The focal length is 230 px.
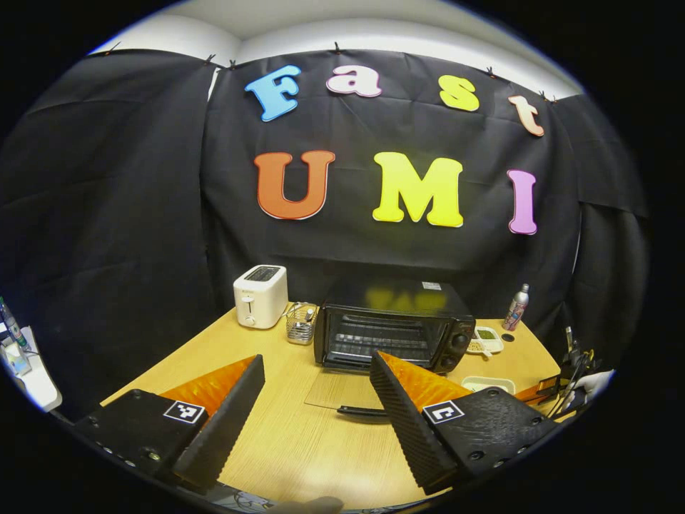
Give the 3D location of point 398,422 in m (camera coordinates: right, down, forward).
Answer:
(0.030, 0.091, 0.081)

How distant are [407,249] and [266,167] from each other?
0.610m

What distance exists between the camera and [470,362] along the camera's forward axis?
462 mm

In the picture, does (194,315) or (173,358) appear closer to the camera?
(173,358)

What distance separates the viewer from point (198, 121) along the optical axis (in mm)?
593

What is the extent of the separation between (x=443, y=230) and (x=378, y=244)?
238 millimetres

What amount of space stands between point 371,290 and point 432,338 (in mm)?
194

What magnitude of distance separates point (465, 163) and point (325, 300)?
75.0cm

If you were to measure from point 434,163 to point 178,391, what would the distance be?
892 millimetres

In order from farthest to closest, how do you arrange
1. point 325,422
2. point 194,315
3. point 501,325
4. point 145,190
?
1. point 194,315
2. point 501,325
3. point 145,190
4. point 325,422

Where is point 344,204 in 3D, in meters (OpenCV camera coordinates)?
(0.011, -0.206, 0.772)

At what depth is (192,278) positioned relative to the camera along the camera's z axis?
2.404ft

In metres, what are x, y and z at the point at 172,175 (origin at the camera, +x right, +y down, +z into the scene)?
(-0.578, -0.329, 0.579)

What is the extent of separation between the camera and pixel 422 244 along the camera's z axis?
753 millimetres

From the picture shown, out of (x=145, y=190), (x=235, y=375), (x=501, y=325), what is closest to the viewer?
(x=235, y=375)

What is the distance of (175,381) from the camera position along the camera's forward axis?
31.5 cm

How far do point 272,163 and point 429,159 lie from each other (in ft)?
1.887

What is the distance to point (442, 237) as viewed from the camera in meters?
0.739

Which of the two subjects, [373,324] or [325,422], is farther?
[373,324]

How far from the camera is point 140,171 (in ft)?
1.511

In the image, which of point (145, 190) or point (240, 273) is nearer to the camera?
point (145, 190)

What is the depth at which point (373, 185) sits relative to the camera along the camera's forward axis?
0.752 meters

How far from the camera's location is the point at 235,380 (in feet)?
0.309
